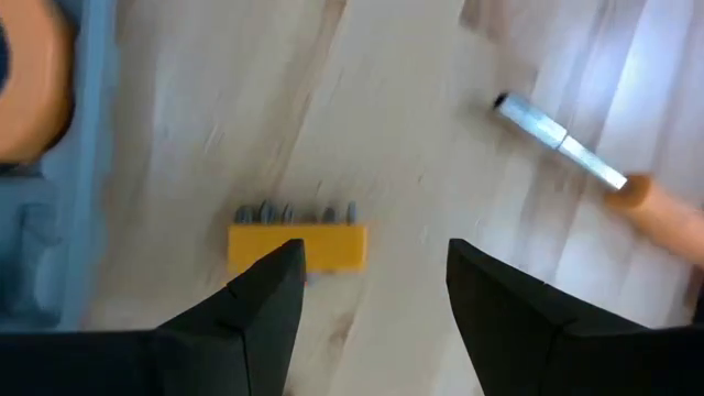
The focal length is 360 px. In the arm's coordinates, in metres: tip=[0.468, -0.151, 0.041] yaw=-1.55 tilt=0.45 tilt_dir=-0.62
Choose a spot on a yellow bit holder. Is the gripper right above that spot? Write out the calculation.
Yellow bit holder: at (334, 248)
Spot straight below the gripper: (364, 246)
Error right in the picture ≈ -0.011 m
Error up in the picture ≈ 0.000 m
Picture right, in the arm's axes = (cos(yaw), sin(yaw)) = (cos(-1.55), sin(-1.55)) = (0.021, -1.000)
Picture up, in the arm's axes = (-sin(yaw), cos(yaw)) = (1.000, 0.021)
Move = error right × picture right + error up × picture up = -0.011 × (0.021, -1.000) + 0.000 × (1.000, 0.021) = (0.000, 0.011) m
Target = tip + move = (0.468, -0.151) + (0.000, 0.011) = (0.468, -0.140) m
Length of the move = √(0.000² + 0.011²) = 0.011 m
Lined up (within 0.02 m)? 0.011 < 0.02, so yes
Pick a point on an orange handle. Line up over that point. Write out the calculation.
Orange handle: at (663, 220)
Spot straight below the gripper: (364, 246)
Error right in the picture ≈ 0.149 m
Error up in the picture ≈ 0.008 m
Picture right, in the arm's axes = (cos(yaw), sin(yaw)) = (cos(-1.55), sin(-1.55)) = (0.021, -1.000)
Picture up, in the arm's axes = (-sin(yaw), cos(yaw)) = (1.000, 0.021)
Move = error right × picture right + error up × picture up = 0.149 × (0.021, -1.000) + 0.008 × (1.000, 0.021) = (0.011, -0.149) m
Target = tip + move = (0.468, -0.151) + (0.011, -0.149) = (0.479, -0.300) m
Length of the move = √(0.011² + (-0.149)²) = 0.149 m
Lined up before moving (within 0.02 m)? 0.149 ≥ 0.02, so no
